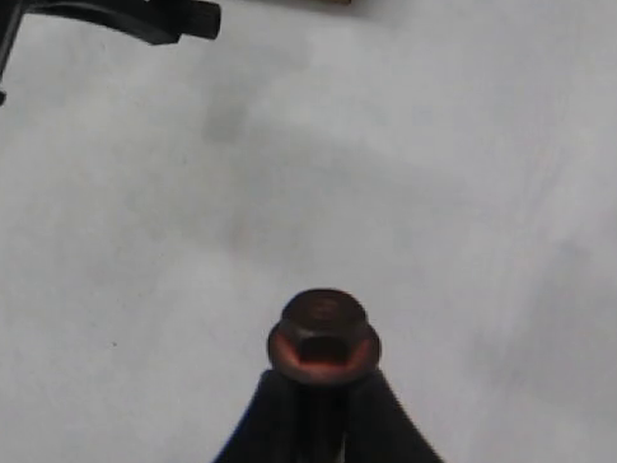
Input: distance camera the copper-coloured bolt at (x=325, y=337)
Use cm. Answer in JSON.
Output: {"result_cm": 9.9}
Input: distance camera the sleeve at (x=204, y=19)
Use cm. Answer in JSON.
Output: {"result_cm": 27.4}
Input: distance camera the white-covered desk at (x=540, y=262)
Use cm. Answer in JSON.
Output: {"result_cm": 35.3}
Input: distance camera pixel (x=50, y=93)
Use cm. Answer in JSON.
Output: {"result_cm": 41.2}
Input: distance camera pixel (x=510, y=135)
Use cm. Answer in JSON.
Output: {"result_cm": 37.6}
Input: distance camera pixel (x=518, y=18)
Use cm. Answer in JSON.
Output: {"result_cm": 39.6}
